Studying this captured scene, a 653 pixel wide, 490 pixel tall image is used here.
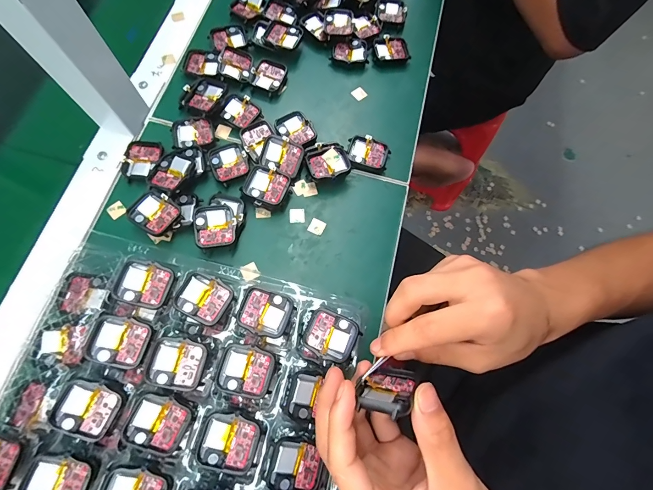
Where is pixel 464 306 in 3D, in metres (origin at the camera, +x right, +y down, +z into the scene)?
(0.089, 0.039, 0.203)

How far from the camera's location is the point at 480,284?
0.206 m

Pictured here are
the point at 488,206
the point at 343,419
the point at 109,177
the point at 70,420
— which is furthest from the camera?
the point at 488,206

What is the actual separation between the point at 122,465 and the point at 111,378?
0.208 feet

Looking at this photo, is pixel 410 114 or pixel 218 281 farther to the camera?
pixel 410 114

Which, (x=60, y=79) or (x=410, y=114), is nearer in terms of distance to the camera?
(x=60, y=79)

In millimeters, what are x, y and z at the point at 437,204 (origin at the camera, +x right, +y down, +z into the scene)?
(414, -151, 1174)

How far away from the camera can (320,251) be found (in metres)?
0.321

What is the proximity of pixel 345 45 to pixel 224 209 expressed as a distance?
258 mm

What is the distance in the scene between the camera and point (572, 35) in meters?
0.391

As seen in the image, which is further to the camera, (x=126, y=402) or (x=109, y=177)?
(x=109, y=177)

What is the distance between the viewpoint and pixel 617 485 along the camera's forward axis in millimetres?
241

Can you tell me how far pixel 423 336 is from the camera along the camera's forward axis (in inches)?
8.03

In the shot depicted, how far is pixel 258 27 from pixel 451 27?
403 mm

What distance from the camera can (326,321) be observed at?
0.905 feet

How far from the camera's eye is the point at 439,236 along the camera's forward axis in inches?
44.55

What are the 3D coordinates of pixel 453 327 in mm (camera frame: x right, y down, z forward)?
(80, 52, 199)

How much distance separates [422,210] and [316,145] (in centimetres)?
90.9

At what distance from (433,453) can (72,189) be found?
39.3 cm

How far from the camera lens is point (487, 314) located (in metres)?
0.196

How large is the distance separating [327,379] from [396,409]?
52mm

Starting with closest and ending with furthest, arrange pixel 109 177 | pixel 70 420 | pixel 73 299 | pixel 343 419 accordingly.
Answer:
1. pixel 343 419
2. pixel 70 420
3. pixel 73 299
4. pixel 109 177

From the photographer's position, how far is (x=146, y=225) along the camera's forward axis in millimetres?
299
